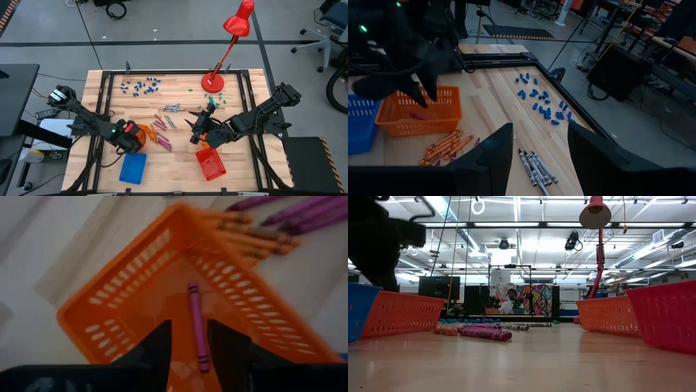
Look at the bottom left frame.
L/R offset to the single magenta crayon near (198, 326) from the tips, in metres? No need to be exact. 0.01 m right
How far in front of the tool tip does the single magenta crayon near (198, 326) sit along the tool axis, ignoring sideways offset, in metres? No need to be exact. Approximately 0.04 m
